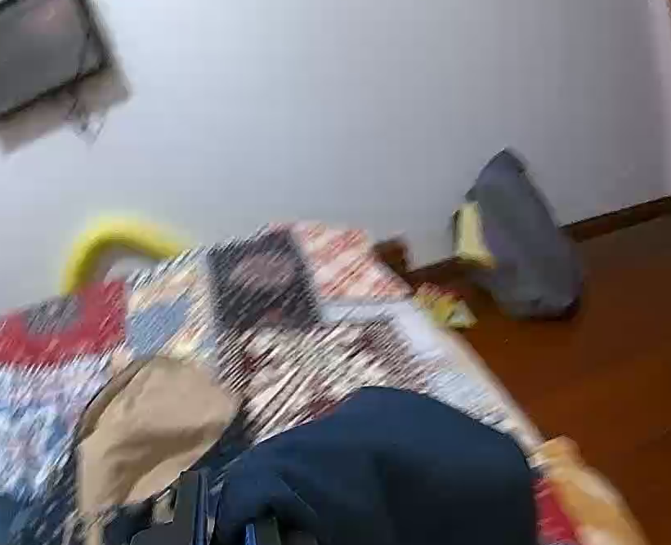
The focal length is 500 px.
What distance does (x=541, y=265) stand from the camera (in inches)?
53.88

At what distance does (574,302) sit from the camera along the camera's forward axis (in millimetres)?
1415

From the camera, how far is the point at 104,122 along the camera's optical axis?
48.78 inches

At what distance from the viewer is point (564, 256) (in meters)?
1.39

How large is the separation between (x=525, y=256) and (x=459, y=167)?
347mm

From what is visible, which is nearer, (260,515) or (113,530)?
(260,515)

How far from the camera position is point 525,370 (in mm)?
1223

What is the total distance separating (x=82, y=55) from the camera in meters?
1.09

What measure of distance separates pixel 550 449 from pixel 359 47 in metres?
1.22

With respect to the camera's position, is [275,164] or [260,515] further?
[275,164]

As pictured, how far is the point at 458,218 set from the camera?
1505 mm

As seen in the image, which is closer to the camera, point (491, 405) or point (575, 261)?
point (491, 405)

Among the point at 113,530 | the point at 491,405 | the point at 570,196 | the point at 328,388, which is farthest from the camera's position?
the point at 570,196

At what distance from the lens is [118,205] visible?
1.34 metres

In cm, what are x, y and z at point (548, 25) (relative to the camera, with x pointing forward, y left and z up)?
(139.0, -72.8, 81.1)

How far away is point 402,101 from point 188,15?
2.077 ft

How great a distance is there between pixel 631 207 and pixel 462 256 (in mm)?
892

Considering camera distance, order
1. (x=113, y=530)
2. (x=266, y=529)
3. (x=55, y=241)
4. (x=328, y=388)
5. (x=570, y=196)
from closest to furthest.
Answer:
1. (x=266, y=529)
2. (x=113, y=530)
3. (x=328, y=388)
4. (x=55, y=241)
5. (x=570, y=196)

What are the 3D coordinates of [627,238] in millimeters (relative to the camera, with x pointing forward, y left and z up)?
(1680, -1119, 178)

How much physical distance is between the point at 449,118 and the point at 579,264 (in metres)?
0.58

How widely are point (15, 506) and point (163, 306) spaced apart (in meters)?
0.34

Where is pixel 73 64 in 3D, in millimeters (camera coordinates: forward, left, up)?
(1090, 626, 569)

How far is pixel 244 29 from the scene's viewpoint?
1231 millimetres
